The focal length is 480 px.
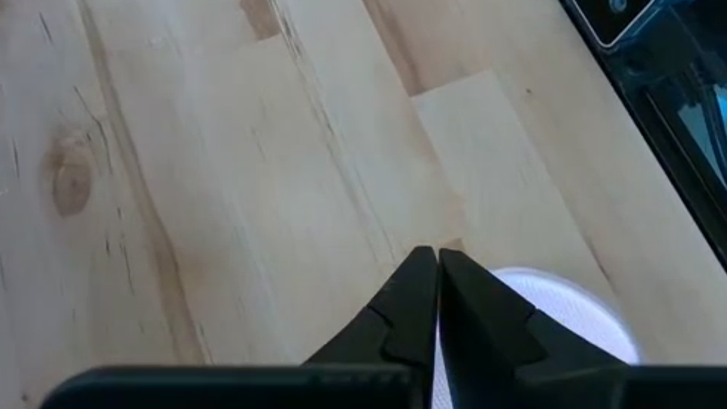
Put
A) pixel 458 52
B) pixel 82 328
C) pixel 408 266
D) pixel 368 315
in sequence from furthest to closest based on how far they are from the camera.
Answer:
1. pixel 458 52
2. pixel 82 328
3. pixel 408 266
4. pixel 368 315

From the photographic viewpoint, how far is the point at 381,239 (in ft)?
0.680

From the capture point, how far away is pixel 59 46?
0.239 metres

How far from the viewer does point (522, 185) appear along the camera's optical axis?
211mm

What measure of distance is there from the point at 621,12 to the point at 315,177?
0.153 metres

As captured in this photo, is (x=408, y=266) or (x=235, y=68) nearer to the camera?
(x=408, y=266)

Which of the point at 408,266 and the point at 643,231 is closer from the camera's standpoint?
the point at 408,266

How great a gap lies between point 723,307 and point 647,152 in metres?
0.074

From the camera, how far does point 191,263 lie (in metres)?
0.208

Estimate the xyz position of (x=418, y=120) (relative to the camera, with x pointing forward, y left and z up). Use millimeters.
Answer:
(221, -26, 39)

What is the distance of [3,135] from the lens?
22.7 cm

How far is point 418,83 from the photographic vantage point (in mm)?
226

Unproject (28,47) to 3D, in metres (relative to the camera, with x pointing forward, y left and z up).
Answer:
(0.239, 0.160, 0.076)

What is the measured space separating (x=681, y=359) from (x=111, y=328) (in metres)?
0.234

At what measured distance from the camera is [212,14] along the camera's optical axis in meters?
0.241

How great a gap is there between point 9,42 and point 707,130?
32.8 cm

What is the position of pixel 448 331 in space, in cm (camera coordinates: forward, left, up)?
(8.9, -1.6, -2.4)

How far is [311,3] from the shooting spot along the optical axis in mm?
241

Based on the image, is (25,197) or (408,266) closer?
(408,266)

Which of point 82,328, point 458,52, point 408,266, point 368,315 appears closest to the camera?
point 368,315

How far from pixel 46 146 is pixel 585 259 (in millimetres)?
245

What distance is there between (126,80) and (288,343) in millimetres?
145

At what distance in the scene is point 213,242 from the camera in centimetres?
21.0
